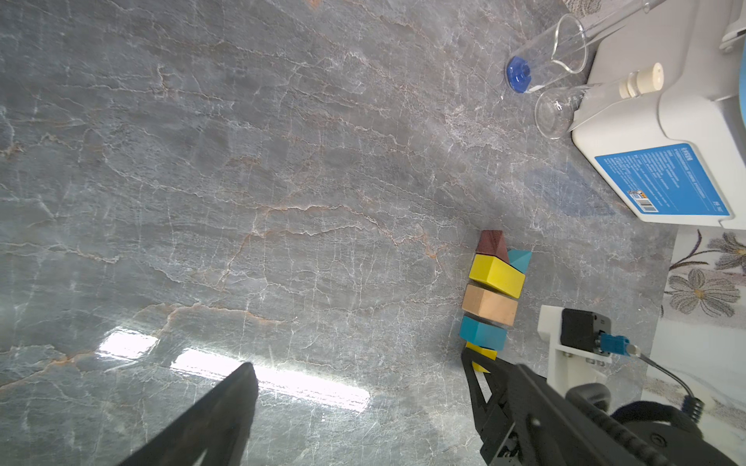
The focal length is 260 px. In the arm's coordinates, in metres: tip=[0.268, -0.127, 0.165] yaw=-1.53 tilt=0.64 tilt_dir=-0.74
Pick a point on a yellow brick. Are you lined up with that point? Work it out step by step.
Yellow brick: at (490, 272)
Spot straight below the gripper: (298, 287)
Gap right in the image ~ 0.204 m
Gap up in the image ~ 0.001 m
Image right, in the arm's axes = (cos(yaw), sin(yaw)) = (cos(-1.53), sin(-1.53)) = (0.041, -0.999)
Image up, in the arm's axes = (-sin(yaw), cos(yaw)) = (0.999, 0.041)
Move = gap right * image right + gap up * image up = 0.204 * (0.041, -0.999) + 0.001 * (0.999, 0.041) = (0.009, -0.204) m
New position = tip + move = (0.268, -0.127) + (0.009, -0.204) = (0.277, -0.331) m
Length of the move = sqrt(0.009**2 + (-0.204)**2) = 0.204 m
Lined up (within 0.02 m)? 0.204 >= 0.02, so no
